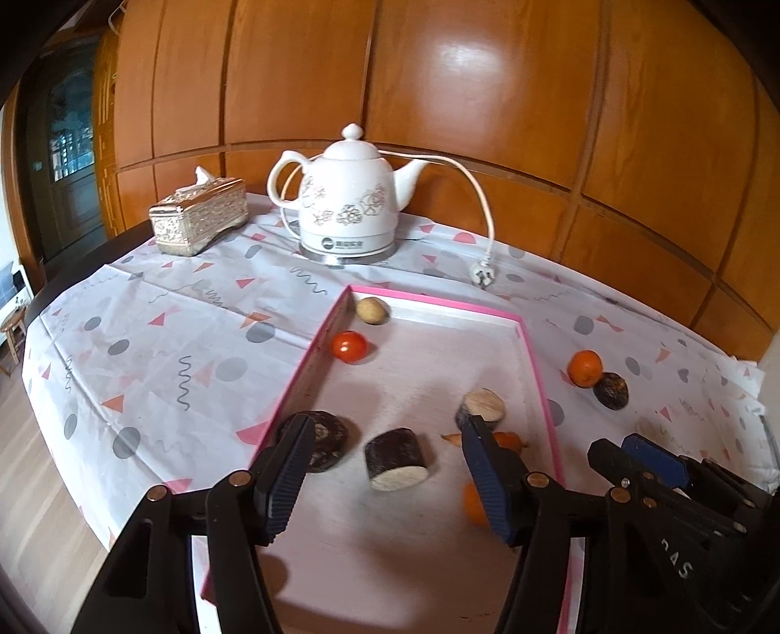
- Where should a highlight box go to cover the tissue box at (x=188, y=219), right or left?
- Left.
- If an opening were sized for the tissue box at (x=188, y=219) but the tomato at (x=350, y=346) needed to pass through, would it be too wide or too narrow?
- Too wide.
